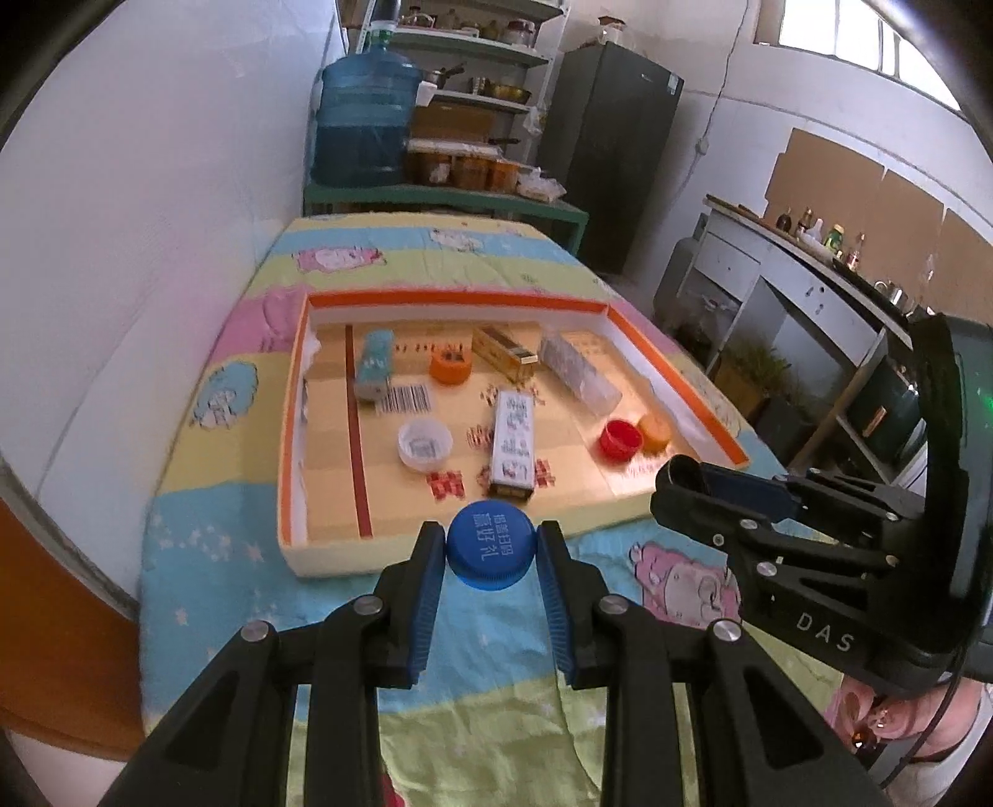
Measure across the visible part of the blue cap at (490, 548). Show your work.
Actual span ≈ 3.0 cm
Opposite edges: (488, 590), (493, 500)
Span in the image = sqrt((493 - 488)^2 + (590 - 500)^2) = 90 px
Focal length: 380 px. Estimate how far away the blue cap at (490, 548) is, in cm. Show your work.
Distance = focal length * actual span / span in the image = 380 * 3.0 / 90 = 12.7 cm
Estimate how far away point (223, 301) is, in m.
0.291
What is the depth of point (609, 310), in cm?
37.5
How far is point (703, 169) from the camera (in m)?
1.548
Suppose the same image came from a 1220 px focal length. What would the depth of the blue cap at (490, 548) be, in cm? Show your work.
Distance = focal length * actual span / span in the image = 1220 * 3.0 / 90 = 40.7 cm
